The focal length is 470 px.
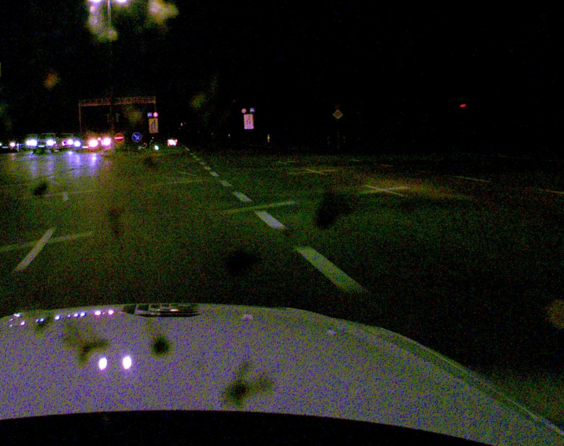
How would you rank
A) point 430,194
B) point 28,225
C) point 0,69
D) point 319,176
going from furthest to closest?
point 0,69, point 319,176, point 430,194, point 28,225

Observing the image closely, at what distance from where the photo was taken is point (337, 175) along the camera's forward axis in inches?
649

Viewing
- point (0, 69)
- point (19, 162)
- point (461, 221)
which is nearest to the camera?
point (461, 221)

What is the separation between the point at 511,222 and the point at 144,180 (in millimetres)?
9824

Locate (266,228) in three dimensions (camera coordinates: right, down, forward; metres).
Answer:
(-0.28, 0.09, 7.69)

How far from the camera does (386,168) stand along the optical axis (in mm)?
19363

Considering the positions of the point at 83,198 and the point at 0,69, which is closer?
the point at 83,198

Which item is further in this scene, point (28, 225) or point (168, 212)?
point (168, 212)

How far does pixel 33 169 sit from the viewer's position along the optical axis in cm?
1858

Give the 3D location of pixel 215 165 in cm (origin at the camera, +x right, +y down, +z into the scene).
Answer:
(-293, -242, 2083)

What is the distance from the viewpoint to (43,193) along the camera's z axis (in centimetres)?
1109

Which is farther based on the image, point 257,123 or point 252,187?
point 257,123

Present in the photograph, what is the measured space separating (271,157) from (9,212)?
62.4 ft

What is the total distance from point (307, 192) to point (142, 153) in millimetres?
21567

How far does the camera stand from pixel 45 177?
15027mm

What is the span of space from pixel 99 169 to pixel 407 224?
14135 millimetres

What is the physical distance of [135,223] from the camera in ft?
25.0

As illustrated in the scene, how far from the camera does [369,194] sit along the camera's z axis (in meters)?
12.1

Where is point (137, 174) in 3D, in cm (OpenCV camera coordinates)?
(-525, -162, 1662)

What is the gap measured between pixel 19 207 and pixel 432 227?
763 cm

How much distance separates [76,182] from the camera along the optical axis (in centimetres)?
1381

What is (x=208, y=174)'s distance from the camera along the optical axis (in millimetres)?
16753

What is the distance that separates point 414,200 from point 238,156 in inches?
690
